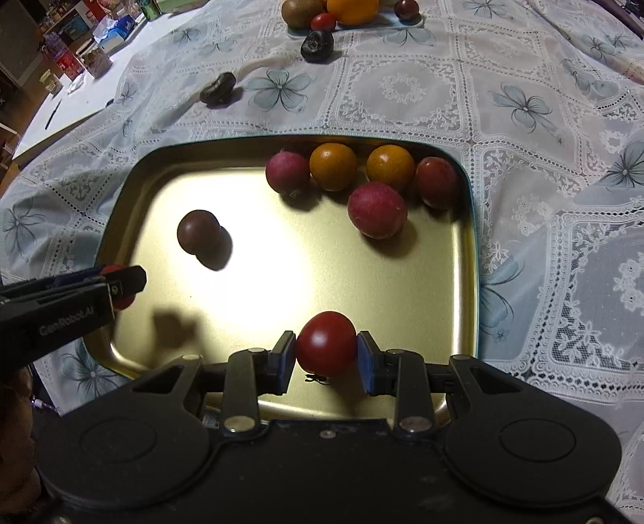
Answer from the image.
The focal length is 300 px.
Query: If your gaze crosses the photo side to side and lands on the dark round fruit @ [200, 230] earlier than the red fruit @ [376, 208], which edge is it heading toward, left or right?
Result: right
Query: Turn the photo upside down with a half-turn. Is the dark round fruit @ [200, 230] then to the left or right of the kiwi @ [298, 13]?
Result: right
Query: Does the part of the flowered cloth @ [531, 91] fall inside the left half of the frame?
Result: no
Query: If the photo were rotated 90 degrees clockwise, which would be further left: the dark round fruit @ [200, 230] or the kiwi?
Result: the dark round fruit
